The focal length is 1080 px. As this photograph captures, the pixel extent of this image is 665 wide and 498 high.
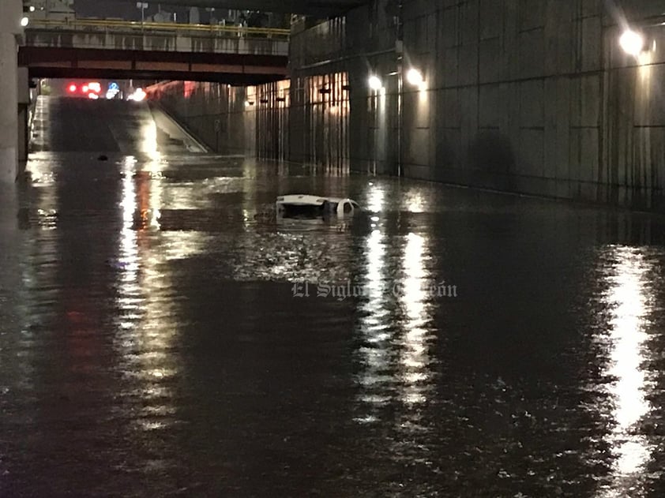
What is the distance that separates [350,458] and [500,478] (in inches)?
31.8

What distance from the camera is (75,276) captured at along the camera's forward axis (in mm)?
12398

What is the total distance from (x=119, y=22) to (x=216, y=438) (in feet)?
175

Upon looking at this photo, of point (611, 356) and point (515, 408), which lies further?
point (611, 356)

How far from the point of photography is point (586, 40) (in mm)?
25312

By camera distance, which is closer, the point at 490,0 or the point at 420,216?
the point at 420,216

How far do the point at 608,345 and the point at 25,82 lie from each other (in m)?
38.6

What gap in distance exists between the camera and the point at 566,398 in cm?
702

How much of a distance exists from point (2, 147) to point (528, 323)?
2394 centimetres

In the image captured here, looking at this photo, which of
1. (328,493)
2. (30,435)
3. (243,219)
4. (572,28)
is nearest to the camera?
(328,493)

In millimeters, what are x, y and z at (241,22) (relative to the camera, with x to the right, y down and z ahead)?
(-6207, -15424, 73250)

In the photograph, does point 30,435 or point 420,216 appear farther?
point 420,216

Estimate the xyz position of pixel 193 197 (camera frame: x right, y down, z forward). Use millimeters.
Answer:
(-3448, -1277, 26781)

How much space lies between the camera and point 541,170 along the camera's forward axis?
2759 centimetres

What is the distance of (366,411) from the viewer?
6660mm

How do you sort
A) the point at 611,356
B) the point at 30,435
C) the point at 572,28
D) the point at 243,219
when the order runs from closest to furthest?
the point at 30,435
the point at 611,356
the point at 243,219
the point at 572,28

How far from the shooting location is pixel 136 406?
6727 millimetres

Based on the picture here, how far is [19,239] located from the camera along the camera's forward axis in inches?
637

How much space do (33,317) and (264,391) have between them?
11.6 ft

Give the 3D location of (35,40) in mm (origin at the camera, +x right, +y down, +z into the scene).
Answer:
(-14593, -10260, 52969)

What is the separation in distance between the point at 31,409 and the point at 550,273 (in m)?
7.69

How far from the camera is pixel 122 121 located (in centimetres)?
7712

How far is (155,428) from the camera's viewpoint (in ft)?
20.5
